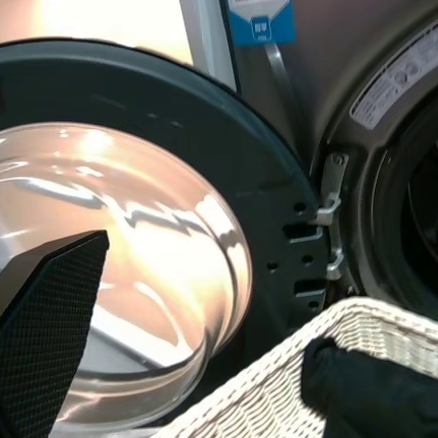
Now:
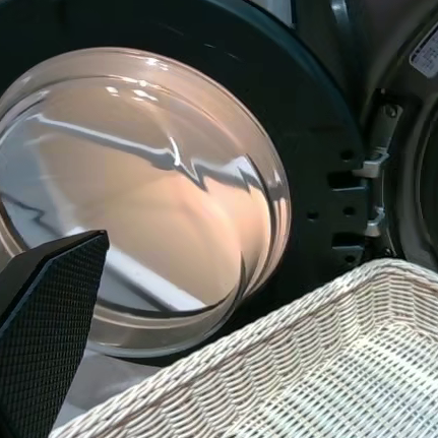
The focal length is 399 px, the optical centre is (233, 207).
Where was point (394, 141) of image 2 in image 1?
[344, 187]
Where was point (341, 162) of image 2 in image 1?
[296, 214]
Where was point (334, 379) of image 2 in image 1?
[309, 432]
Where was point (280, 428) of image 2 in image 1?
out of view
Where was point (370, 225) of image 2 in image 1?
[330, 269]
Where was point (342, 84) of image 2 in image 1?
[289, 136]
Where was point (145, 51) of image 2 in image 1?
[86, 124]
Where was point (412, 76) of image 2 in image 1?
[354, 127]
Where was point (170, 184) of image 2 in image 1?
[124, 256]
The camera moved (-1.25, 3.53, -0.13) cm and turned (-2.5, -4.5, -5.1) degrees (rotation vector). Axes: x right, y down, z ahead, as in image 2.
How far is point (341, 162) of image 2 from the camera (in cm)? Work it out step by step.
Match in image 1: (296, 214)
Lens distortion: small
With the camera's turn undone = (296, 214) rotated by (2.5, 4.5, 5.1) degrees = (328, 204)
Shift in y = 204 - 162 = 42 px
Pixels from centre = 204 - 207 = -3 px
Depth = (focal length * move down - pixels from centre * move ahead) / shift = (399 * 3.53 - (-3) * (-0.13)) / 42 = (1408.47 - 0.39) / 42 = 1408.08 / 42 = 33.5 cm
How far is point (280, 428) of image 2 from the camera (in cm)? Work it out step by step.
Match in image 1: out of view, so can't triangulate
Depth by eye ~ 29.6 cm
